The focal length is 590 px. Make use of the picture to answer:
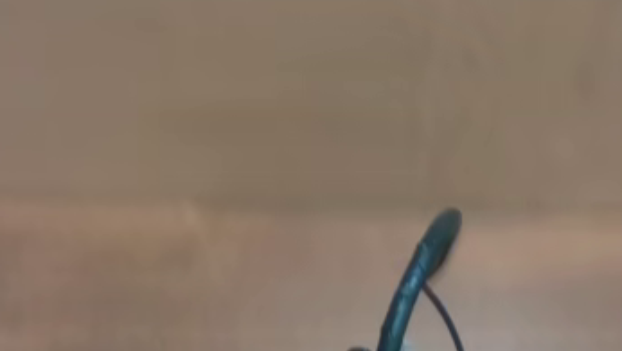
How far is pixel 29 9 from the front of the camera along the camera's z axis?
528 mm

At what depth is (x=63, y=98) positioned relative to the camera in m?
0.589

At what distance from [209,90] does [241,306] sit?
0.680 feet

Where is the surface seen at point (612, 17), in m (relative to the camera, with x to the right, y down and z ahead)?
(0.254, -0.134, 0.463)

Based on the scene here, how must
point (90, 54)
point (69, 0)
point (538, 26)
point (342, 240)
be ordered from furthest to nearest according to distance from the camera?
1. point (342, 240)
2. point (90, 54)
3. point (69, 0)
4. point (538, 26)

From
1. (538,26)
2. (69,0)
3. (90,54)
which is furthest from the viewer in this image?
(90,54)

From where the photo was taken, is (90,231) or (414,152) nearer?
(414,152)

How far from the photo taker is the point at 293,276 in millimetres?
593

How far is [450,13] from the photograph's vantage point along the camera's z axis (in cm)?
48.1

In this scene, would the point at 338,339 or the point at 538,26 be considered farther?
the point at 338,339

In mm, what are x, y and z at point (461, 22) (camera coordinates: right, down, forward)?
(128, -130, 485)

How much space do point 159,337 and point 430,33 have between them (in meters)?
0.369

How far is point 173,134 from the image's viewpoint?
60.3 centimetres

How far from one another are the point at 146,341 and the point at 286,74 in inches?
10.83

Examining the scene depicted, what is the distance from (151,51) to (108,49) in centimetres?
3.8

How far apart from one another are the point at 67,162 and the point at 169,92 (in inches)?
6.11

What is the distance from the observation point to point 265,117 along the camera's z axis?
0.578 m

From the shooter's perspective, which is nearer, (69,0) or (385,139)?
(69,0)

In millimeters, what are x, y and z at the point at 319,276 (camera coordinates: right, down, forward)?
(10, 101, 592)

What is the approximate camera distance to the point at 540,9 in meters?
0.468

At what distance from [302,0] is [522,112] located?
0.229 meters

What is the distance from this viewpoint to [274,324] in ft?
1.836

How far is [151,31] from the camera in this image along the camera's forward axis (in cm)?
52.8
